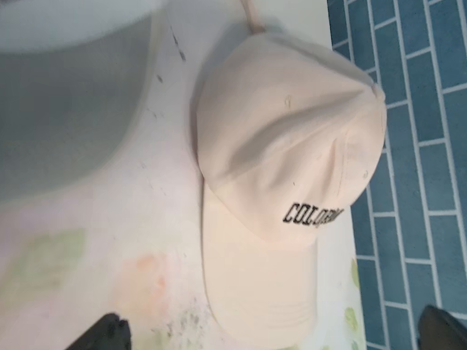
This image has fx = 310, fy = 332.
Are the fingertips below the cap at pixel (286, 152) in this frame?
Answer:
yes
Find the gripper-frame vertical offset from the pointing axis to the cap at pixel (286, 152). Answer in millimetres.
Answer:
24 mm down
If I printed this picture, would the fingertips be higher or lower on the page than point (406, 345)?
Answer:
higher
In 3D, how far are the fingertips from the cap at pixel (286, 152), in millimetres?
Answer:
~144 mm
